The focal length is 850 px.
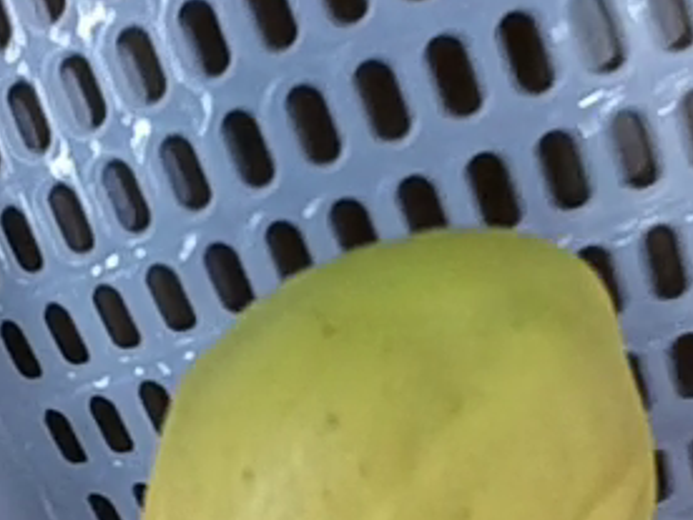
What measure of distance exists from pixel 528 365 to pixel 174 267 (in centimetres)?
6.4

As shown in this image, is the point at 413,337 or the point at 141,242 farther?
the point at 141,242

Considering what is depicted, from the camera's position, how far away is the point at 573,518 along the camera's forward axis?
6.5cm

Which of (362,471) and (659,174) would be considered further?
(659,174)

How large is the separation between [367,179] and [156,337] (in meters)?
0.039

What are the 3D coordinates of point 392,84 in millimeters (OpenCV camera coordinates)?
(6, -22, 107)

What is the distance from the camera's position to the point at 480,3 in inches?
4.00

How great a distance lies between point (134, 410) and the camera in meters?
0.126

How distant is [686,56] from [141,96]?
0.072 meters

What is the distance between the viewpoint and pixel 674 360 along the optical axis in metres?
0.112

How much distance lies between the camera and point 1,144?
0.116m

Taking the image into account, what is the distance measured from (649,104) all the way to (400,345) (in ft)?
0.187

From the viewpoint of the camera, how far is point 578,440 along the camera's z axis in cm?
6.6

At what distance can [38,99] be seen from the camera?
117 millimetres

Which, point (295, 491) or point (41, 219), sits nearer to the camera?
point (295, 491)

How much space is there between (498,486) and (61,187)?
0.267ft

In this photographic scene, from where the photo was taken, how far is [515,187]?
0.108 m

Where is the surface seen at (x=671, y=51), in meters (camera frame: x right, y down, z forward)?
(0.040, -0.027, 0.100)

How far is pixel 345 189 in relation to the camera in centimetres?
11.1

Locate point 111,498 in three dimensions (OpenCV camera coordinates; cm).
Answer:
(-3.9, 3.8, 13.2)
